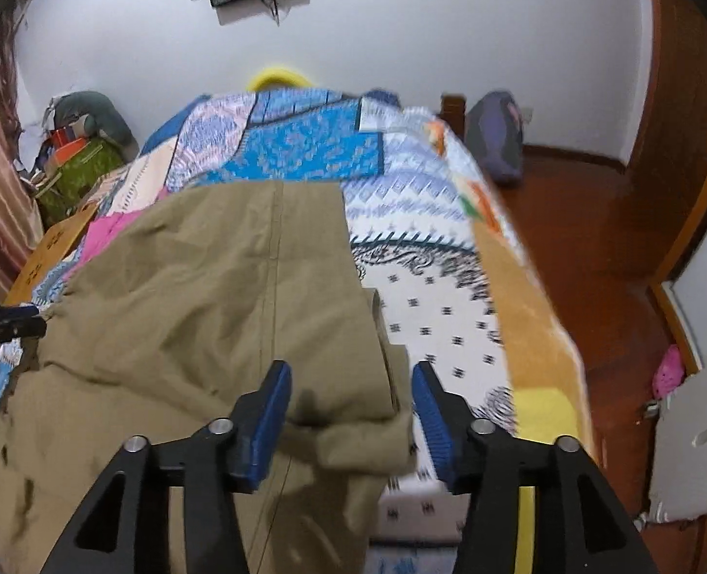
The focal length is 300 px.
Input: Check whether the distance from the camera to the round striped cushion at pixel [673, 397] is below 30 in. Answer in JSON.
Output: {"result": null}
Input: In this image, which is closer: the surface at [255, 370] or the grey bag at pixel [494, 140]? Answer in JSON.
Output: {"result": "surface at [255, 370]"}
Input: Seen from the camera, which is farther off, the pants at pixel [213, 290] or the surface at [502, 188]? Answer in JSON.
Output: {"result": "surface at [502, 188]"}
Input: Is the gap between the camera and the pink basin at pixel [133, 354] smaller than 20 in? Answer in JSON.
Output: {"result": null}
